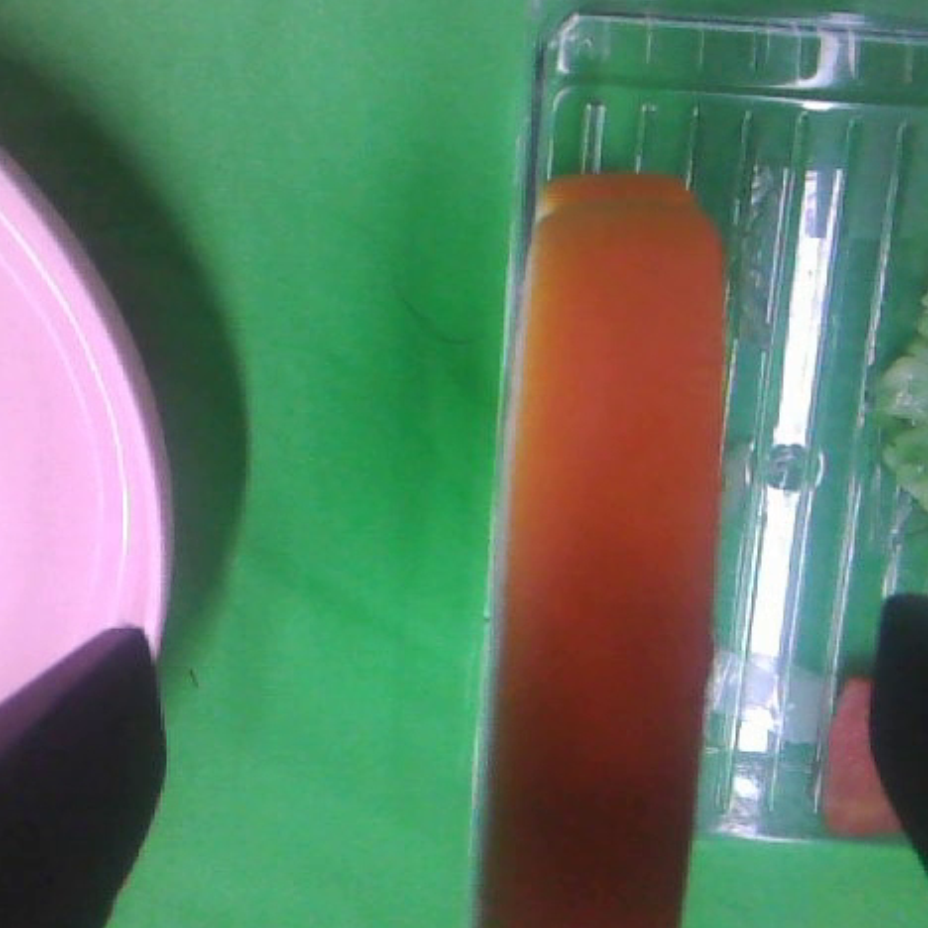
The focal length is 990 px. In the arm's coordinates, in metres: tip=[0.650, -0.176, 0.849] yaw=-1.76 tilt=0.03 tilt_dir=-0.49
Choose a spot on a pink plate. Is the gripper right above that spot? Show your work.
Pink plate: at (16, 530)
Spot straight below the gripper: (501, 683)
Gap right in the image ≈ -0.099 m
Gap up in the image ≈ -0.023 m (as if seen from straight overhead; perspective puts the point's pixel above the landing spot)
Image right, in the arm's axes = (cos(yaw), sin(yaw)) = (cos(-1.76), sin(-1.76)) = (-0.188, -0.982)
Image up, in the arm's axes = (-sin(yaw), cos(yaw)) = (0.982, -0.188)
Move = gap right × image right + gap up × image up = -0.099 × (-0.188, -0.982) + (-0.023) × (0.982, -0.188) = (-0.004, 0.102) m
Goal = tip + move = (0.650, -0.176) + (-0.004, 0.102) = (0.646, -0.074) m
Distance to move = √((-0.004)² + 0.102²) = 0.102 m
Lined up (within 0.02 m)? 0.102 ≥ 0.02, so no
